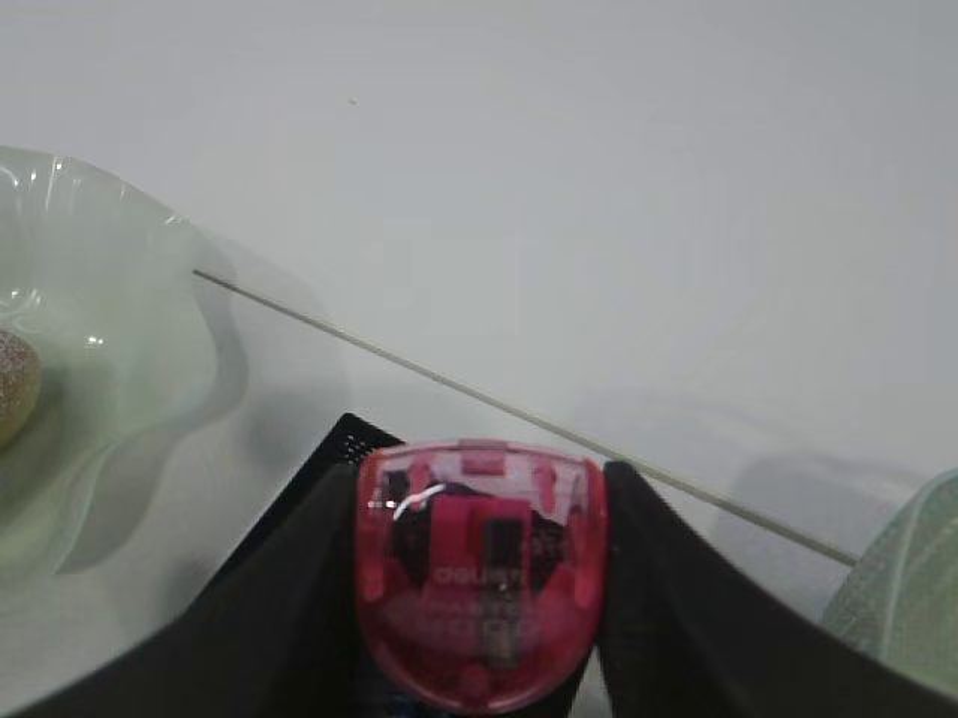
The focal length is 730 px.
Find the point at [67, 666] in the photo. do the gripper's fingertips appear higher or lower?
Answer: higher
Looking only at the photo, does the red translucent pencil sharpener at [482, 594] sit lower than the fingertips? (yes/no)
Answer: yes
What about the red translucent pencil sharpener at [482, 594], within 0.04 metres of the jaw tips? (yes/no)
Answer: yes
